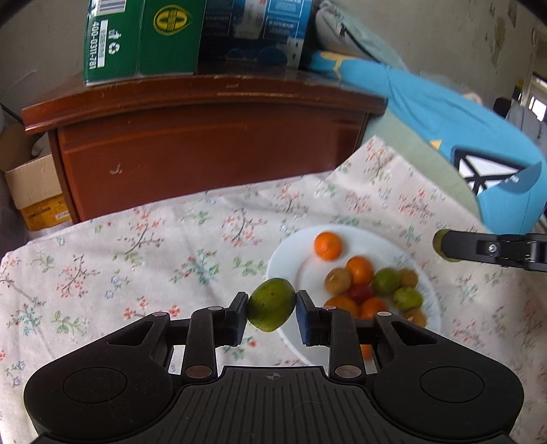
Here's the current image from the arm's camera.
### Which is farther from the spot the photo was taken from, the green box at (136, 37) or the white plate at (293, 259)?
the white plate

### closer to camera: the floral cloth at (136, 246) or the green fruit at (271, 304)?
the green fruit

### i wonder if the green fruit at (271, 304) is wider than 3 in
no

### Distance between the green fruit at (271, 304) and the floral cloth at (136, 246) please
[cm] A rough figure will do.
19 cm

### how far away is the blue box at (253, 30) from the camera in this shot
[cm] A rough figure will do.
38 cm

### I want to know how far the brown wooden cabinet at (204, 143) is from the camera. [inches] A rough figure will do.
11 in

